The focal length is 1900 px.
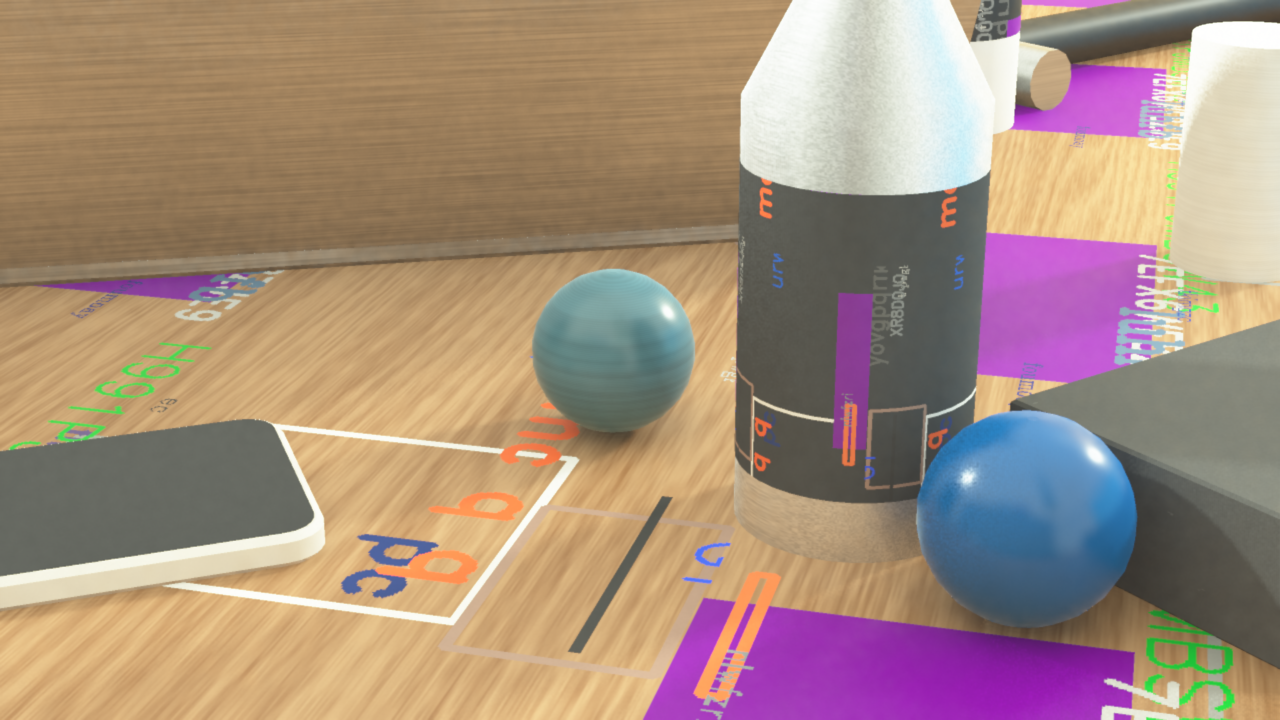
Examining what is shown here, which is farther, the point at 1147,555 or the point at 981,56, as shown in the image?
the point at 981,56

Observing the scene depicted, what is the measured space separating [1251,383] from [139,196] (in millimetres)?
341

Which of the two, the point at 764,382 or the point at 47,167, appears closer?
the point at 764,382

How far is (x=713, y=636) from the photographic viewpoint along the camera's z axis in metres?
0.402

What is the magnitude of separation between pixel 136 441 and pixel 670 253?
224 millimetres

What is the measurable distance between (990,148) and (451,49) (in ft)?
0.701

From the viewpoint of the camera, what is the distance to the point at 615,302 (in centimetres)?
48.2

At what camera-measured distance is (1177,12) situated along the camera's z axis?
945 millimetres

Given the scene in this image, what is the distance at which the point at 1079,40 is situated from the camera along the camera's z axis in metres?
0.903

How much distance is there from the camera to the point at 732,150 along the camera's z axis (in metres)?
0.628

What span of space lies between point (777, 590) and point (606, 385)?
0.084m

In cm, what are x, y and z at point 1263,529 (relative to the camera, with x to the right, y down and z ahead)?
(12.6, 3.4, 38.4)

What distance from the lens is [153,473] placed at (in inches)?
18.09

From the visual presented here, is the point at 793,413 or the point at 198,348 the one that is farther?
the point at 198,348

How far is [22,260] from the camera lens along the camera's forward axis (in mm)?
608

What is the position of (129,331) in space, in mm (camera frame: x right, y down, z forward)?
(-154, -9, 576)

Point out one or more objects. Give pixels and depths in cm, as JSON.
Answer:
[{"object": "ball", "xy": [1026, 518], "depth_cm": 38.0}]

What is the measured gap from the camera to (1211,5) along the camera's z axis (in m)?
0.961
